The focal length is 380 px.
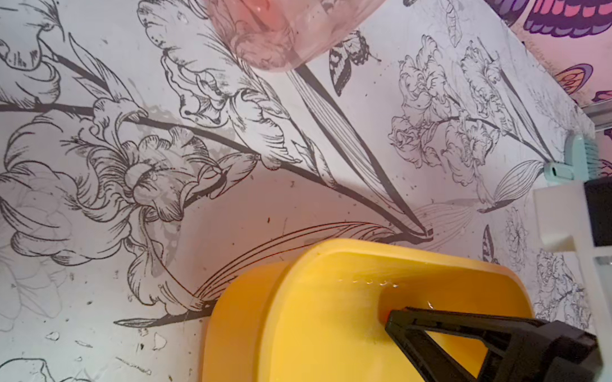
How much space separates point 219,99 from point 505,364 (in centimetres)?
18.9

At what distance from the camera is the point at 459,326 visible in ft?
0.72

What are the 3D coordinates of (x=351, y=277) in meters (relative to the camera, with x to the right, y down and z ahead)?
(0.025, 0.051, 0.238)

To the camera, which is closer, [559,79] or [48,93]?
[48,93]

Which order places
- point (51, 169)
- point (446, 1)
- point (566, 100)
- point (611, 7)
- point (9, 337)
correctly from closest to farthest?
point (9, 337) → point (51, 169) → point (446, 1) → point (611, 7) → point (566, 100)

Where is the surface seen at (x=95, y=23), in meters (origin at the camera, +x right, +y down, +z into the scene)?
(-0.101, -0.075, 0.171)

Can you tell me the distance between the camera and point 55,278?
138mm

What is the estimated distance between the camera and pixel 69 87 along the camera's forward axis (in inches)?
6.17

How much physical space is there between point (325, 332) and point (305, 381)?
1.17 inches

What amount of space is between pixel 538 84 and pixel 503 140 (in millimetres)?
150

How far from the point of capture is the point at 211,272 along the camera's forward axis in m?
0.19

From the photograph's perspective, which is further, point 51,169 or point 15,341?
point 51,169

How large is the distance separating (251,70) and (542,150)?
17.57 inches

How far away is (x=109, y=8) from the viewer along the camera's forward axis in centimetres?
17.7

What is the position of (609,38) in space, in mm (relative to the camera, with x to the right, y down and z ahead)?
(383, -181, 607)

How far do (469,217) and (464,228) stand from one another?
0.02m

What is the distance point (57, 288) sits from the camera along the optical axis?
13.8cm

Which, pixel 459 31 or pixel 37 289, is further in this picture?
pixel 459 31

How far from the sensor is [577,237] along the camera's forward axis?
0.610ft

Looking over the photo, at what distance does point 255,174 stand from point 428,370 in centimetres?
14.5

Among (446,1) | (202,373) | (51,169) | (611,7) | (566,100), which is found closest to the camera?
(51,169)

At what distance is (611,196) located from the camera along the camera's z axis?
0.603ft

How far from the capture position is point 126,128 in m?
0.17
